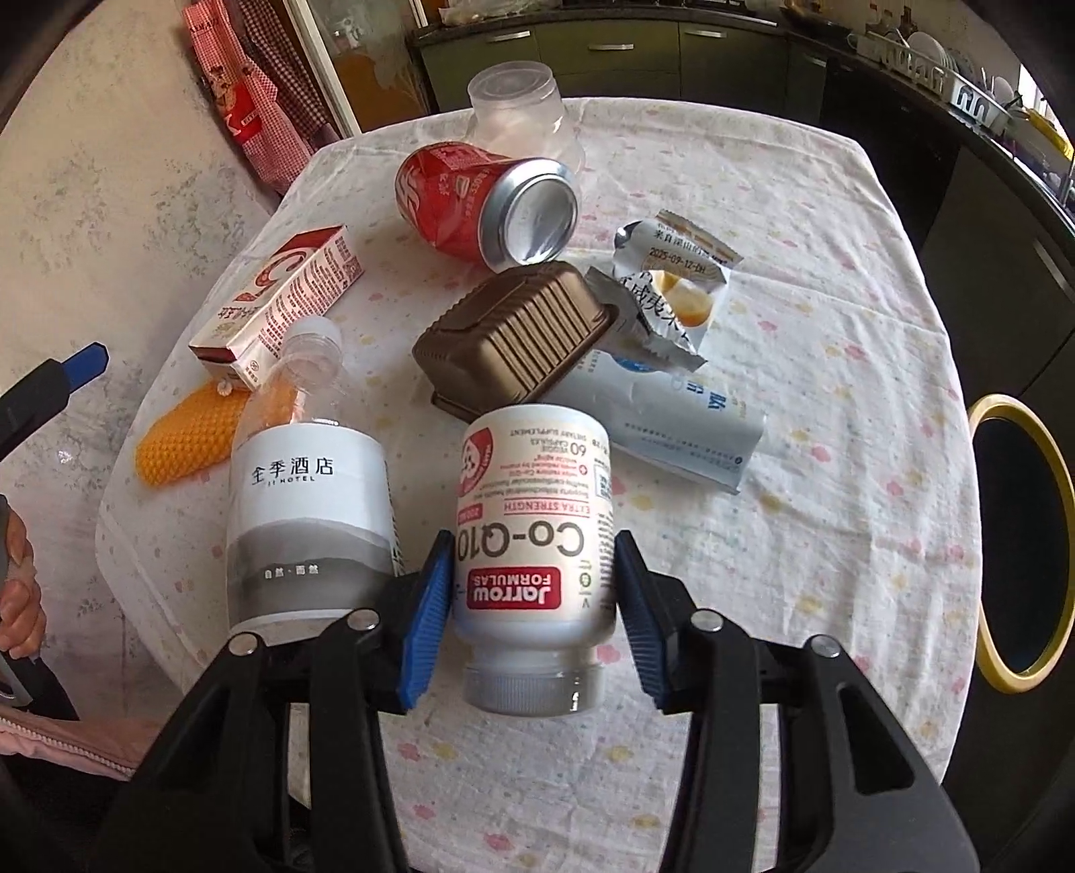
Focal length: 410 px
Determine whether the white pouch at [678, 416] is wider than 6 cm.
no
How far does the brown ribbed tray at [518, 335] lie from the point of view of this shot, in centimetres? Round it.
approx. 13 cm
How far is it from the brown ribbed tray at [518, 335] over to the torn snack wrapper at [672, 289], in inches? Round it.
approx. 3 in
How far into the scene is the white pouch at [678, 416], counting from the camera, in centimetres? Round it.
approx. 13 cm
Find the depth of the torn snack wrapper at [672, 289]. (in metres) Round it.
approx. 0.16 m
